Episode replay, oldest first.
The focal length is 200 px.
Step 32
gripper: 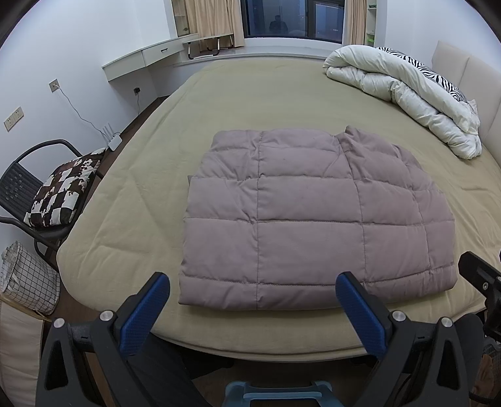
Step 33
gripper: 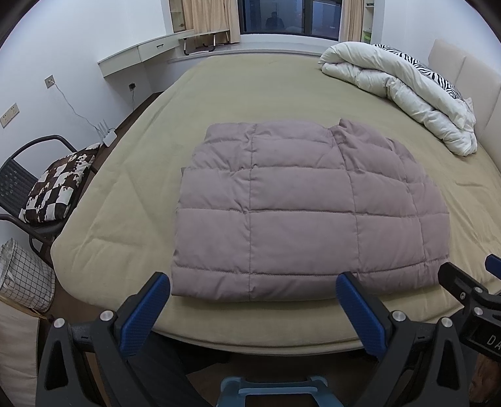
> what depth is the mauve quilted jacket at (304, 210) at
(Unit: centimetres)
25.5
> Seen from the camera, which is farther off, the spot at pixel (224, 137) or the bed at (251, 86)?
bed at (251, 86)
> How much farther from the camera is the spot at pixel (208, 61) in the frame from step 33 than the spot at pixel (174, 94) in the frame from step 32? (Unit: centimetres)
34.8
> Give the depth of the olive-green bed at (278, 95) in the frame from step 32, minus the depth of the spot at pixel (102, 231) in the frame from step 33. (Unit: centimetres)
42.2
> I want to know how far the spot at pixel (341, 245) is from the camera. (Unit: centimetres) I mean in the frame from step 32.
23.0
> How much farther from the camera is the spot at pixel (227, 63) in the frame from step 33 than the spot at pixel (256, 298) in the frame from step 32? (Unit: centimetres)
91.1
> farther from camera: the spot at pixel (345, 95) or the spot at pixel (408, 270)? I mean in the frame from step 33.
spot at pixel (345, 95)
